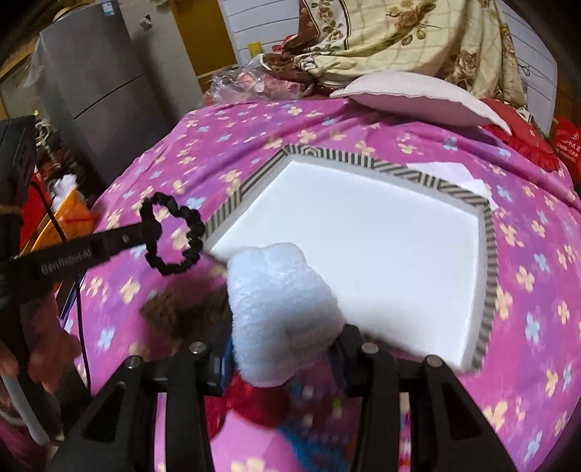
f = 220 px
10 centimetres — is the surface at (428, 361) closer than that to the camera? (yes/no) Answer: Yes
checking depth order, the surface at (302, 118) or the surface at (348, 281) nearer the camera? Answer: The surface at (348, 281)
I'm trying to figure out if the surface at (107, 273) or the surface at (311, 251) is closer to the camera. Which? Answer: The surface at (311, 251)
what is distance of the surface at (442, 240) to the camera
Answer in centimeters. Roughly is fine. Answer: ~22 centimetres
